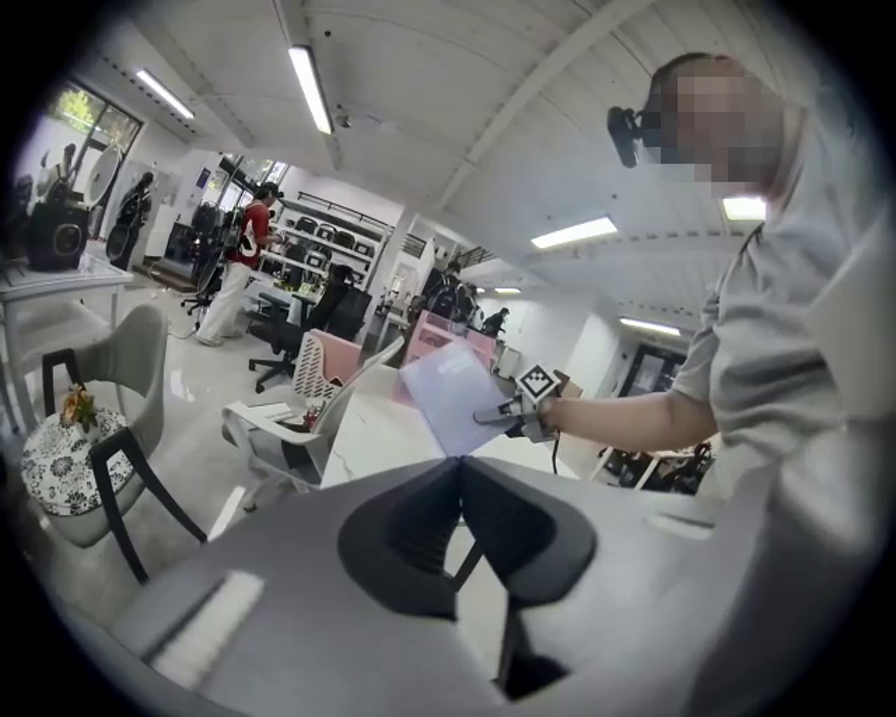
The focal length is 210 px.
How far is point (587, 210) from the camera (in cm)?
194.4
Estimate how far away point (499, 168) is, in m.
1.917
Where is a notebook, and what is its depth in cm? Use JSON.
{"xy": [450, 384], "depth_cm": 49.8}
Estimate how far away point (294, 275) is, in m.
3.188
